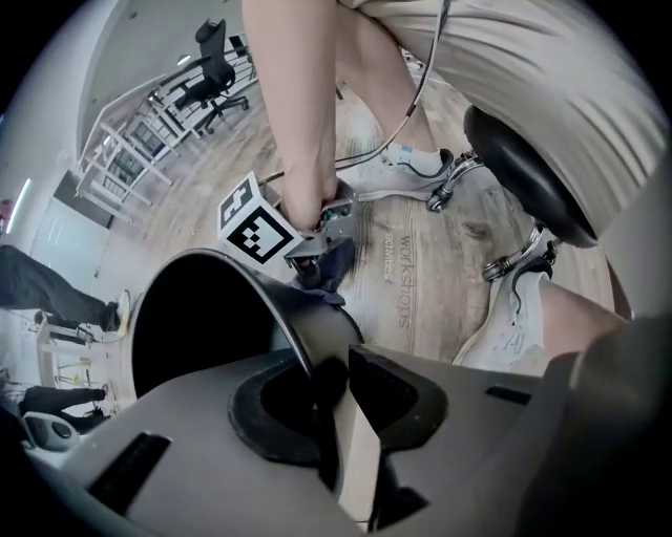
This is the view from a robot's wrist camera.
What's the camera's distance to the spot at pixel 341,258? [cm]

29.5 cm

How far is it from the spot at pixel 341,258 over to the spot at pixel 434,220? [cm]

23.2 cm

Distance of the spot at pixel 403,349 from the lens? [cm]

25.7 cm

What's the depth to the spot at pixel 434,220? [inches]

12.7 in

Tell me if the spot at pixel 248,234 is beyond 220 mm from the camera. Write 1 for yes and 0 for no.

0

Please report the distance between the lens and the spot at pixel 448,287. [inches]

10.8 in

